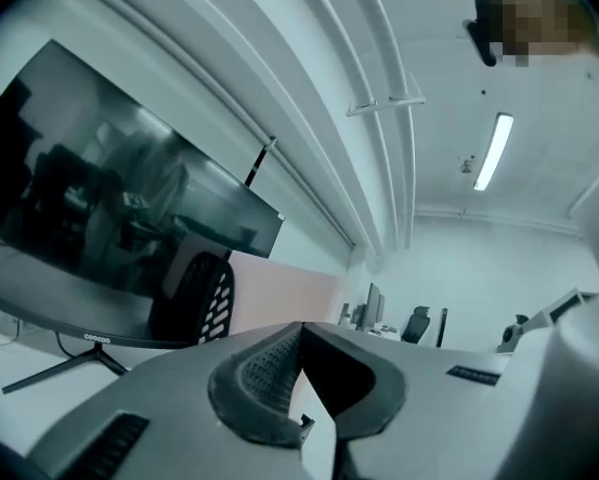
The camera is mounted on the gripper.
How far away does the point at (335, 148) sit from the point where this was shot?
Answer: 1054 mm
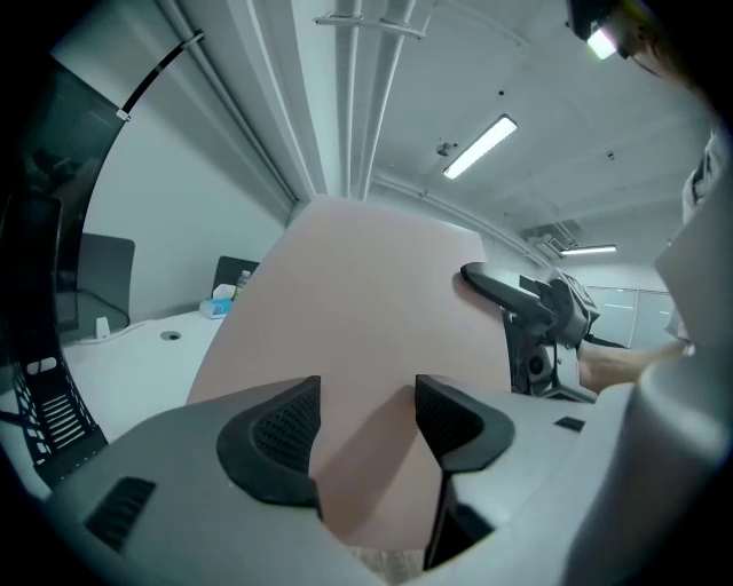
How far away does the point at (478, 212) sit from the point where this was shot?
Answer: 2949 mm
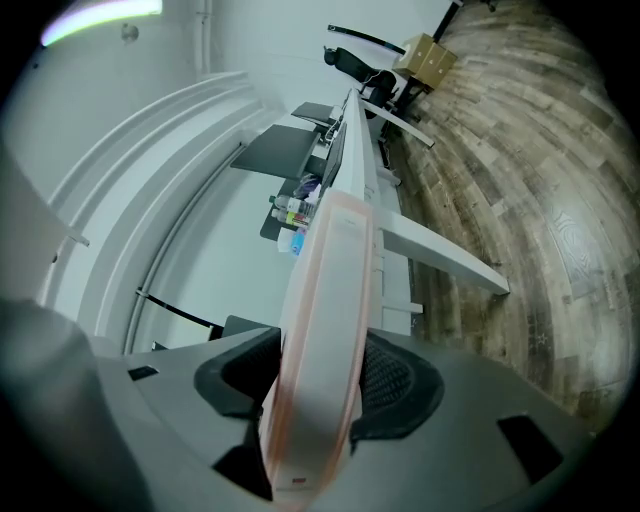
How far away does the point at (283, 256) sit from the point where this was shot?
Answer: 1012 mm
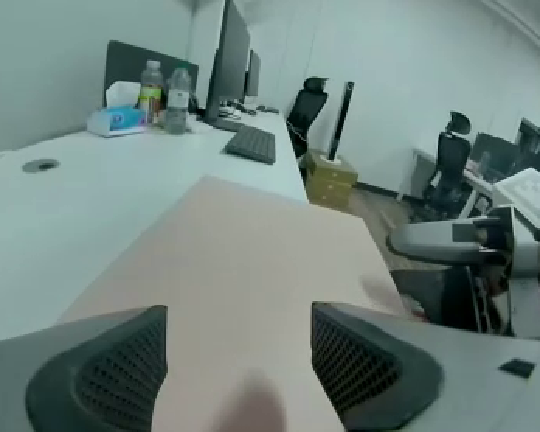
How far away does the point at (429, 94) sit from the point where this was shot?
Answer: 2361 mm
